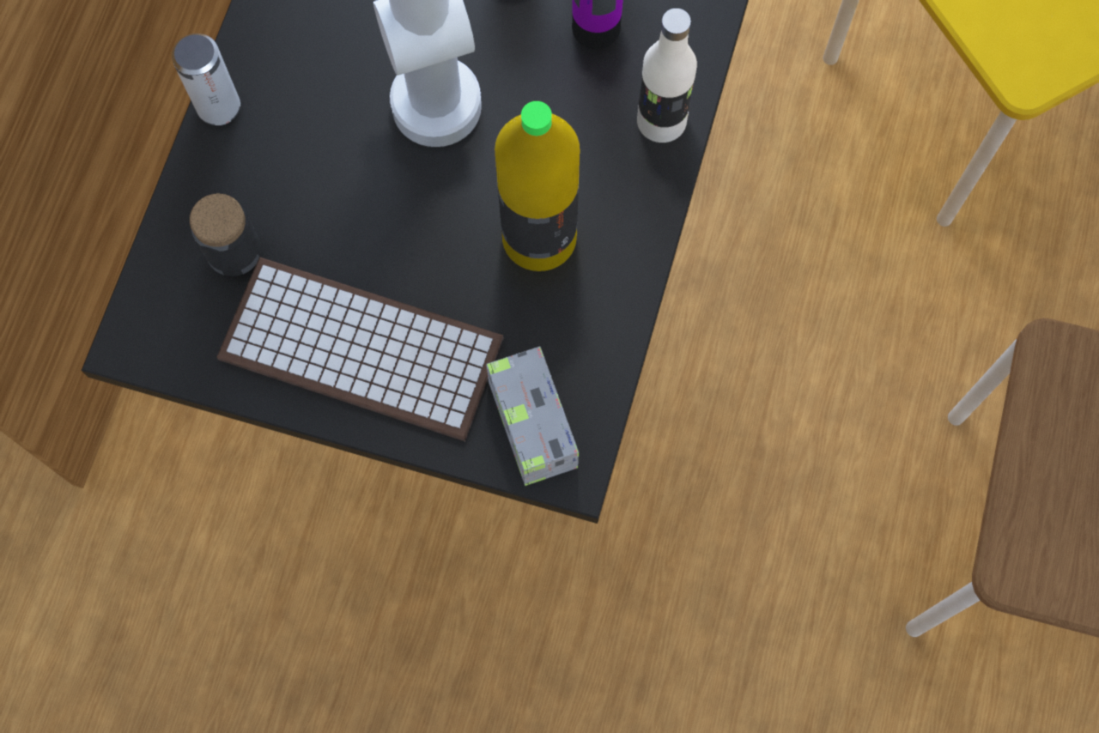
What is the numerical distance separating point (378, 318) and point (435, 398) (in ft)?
0.386

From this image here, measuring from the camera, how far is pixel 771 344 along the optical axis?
2695mm

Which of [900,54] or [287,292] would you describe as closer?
[287,292]

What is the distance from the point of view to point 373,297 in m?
1.751

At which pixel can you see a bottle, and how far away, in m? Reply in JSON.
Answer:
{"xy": [667, 81], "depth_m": 1.686}

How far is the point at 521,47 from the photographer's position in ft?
6.116

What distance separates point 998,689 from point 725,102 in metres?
1.157

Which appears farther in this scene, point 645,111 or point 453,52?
point 645,111

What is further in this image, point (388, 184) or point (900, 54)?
point (900, 54)

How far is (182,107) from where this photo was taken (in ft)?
8.487

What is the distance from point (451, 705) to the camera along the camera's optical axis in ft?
8.223

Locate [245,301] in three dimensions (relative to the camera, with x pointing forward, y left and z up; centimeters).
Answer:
(175.0, 35.0, 7.5)

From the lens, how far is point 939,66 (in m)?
2.861

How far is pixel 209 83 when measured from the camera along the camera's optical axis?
173.4cm

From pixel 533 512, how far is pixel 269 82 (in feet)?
3.319

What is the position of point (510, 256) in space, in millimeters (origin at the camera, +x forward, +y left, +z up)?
(1773, 46, 129)

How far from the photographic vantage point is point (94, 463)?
2.632 m

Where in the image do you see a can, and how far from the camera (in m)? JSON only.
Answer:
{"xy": [206, 79], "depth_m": 1.724}

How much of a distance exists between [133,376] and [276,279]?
0.196 meters
